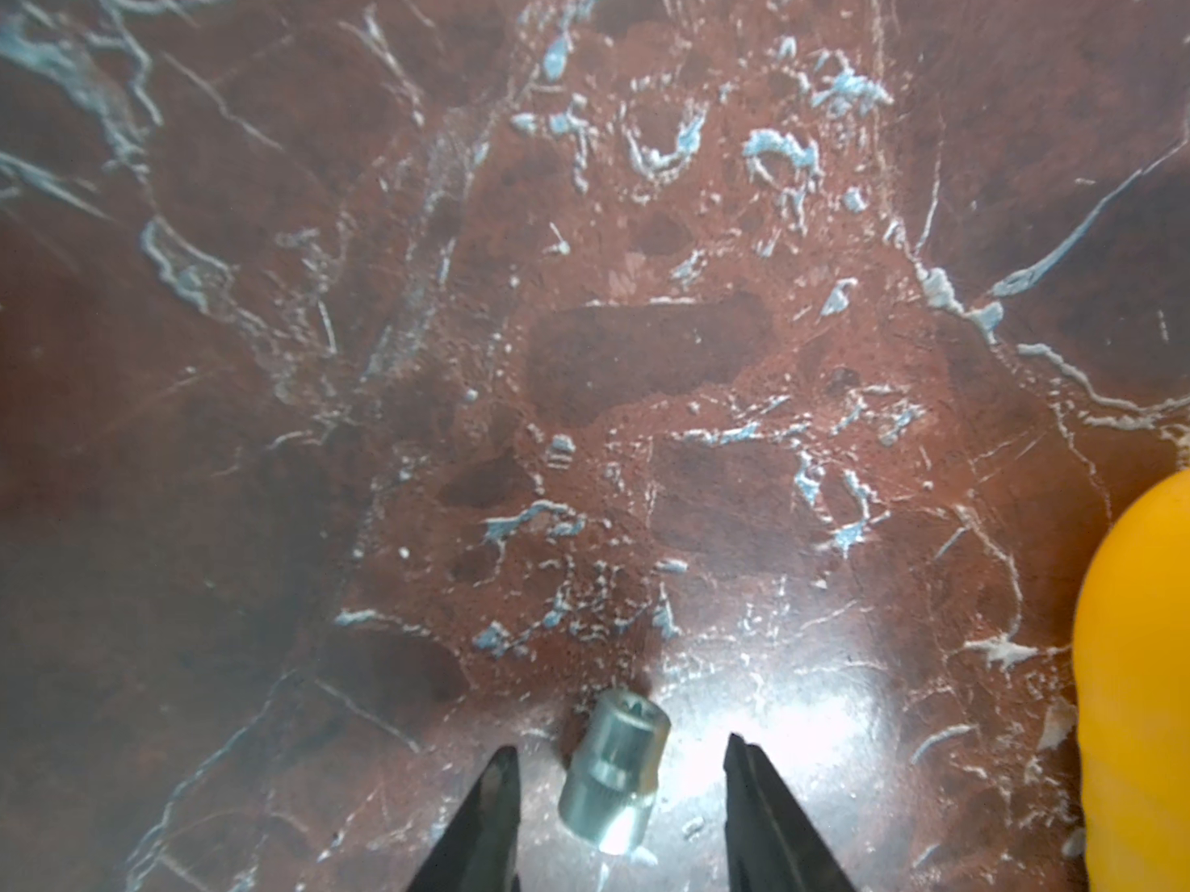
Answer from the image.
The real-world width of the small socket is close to 0.7 inches.
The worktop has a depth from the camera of 4.4 inches.
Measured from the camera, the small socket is 4.1 inches away.
